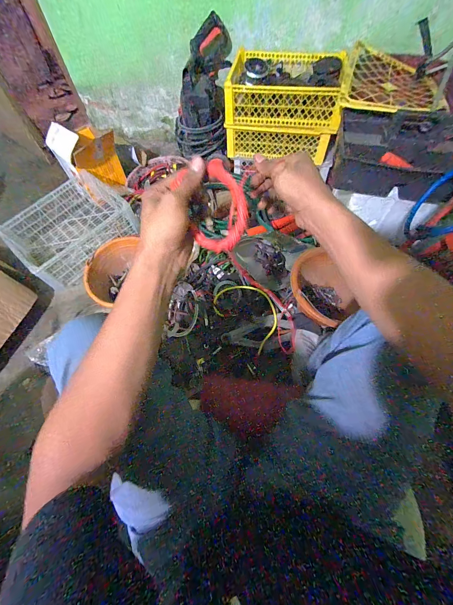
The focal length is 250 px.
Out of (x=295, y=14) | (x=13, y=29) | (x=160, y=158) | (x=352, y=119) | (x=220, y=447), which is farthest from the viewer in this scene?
(x=13, y=29)

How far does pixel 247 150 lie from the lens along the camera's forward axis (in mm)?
1061

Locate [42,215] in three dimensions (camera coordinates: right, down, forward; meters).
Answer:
(-0.741, -0.350, 1.021)

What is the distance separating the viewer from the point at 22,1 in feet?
4.823

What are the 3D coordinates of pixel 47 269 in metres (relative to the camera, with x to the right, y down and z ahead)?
(-0.639, -0.117, 0.907)

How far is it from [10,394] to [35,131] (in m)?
1.261

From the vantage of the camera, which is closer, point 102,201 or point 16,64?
point 102,201

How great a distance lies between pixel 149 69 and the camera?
115.1 centimetres

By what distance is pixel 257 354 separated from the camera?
2.626ft

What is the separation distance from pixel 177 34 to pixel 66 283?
1095 mm

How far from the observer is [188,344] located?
840mm

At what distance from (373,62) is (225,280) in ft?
2.954

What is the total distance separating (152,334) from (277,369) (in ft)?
1.817

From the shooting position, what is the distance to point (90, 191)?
1083 mm

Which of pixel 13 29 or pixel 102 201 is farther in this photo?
pixel 13 29

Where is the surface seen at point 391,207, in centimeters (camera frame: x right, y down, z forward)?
(53.2, -30.6, 81.8)

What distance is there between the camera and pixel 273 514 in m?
0.386

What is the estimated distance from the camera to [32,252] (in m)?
1.026

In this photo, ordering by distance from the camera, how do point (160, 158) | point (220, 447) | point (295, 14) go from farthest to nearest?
point (160, 158) → point (295, 14) → point (220, 447)

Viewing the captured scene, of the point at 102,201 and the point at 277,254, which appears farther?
the point at 102,201

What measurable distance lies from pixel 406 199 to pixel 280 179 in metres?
0.674

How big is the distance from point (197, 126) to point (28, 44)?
146.6 cm

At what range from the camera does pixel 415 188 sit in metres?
0.746
